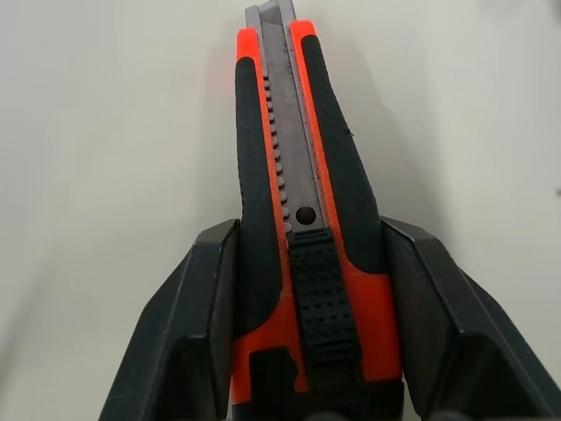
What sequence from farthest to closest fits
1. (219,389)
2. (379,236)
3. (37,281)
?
(37,281), (379,236), (219,389)

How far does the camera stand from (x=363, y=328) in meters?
0.077

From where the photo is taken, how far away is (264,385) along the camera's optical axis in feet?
0.241

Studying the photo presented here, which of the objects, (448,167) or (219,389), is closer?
(219,389)

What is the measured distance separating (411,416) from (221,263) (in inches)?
1.97

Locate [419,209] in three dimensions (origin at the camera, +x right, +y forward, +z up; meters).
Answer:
(0.040, 0.107, 0.000)

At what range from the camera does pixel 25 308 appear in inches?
4.19

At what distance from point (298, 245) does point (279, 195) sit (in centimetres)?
1.5

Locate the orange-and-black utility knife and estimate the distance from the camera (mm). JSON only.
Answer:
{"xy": [299, 211], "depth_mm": 92}

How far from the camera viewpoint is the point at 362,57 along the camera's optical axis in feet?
0.453

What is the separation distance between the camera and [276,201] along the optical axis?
90 mm

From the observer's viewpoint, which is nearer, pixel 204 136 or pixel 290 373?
pixel 290 373

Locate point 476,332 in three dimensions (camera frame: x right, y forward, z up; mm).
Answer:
(32, 59, -20)

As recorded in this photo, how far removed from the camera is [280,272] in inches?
3.24

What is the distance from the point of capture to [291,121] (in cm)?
10.4

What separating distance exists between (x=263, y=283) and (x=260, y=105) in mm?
52

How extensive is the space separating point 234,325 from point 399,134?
0.268ft

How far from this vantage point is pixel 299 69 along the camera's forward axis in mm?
110
